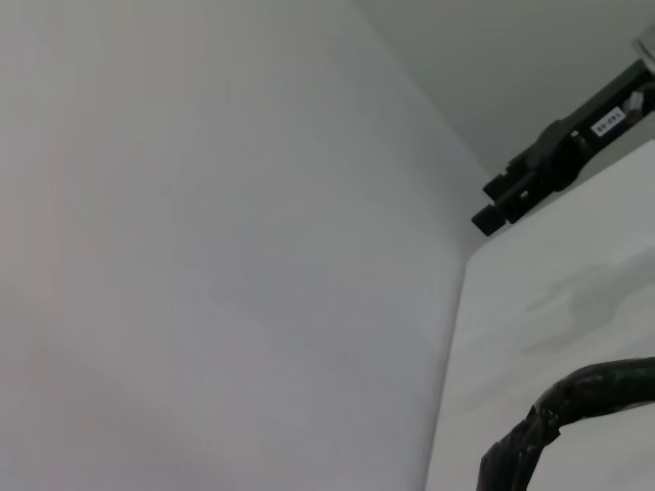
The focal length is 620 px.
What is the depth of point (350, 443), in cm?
47.7
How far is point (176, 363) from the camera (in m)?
0.39
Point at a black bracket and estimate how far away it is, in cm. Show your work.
Pixel: (559, 152)
Opposite edges: (548, 125), (583, 165)
Span in the image = √((583 − 548)² + (165 − 125)²) = 53 px
Actual span ≈ 4.2 cm
Distance = focal length × actual span / span in the image = 620 × 4.2 / 53 = 49.1 cm
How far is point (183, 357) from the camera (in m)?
0.40
